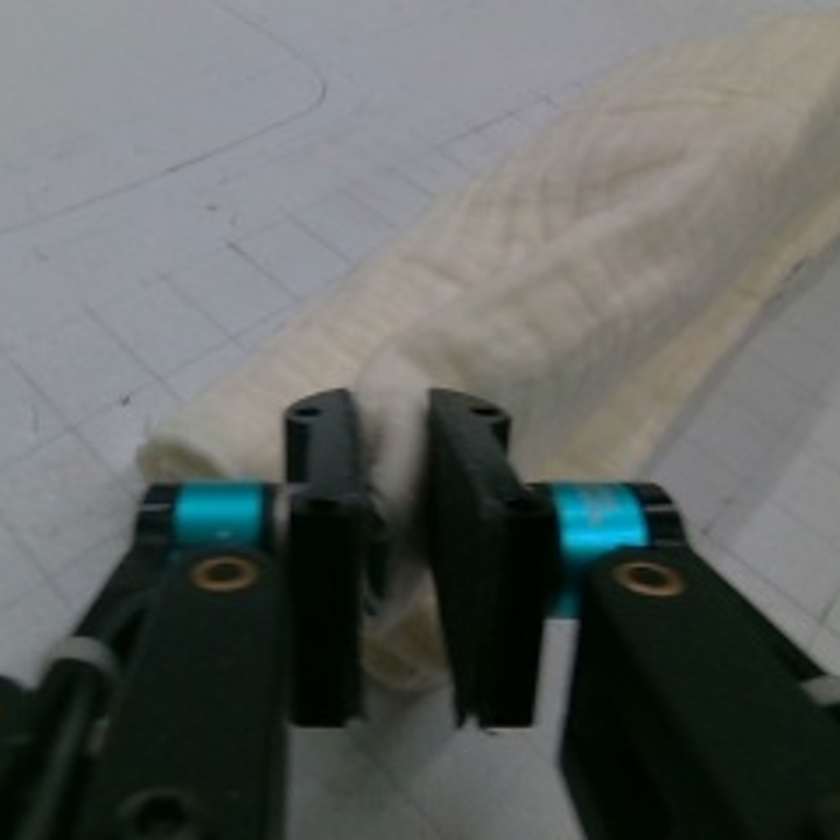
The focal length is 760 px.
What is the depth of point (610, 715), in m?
0.064
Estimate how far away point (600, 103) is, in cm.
18.8
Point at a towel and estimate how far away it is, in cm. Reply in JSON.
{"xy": [568, 288], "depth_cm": 13.2}
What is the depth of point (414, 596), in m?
0.098
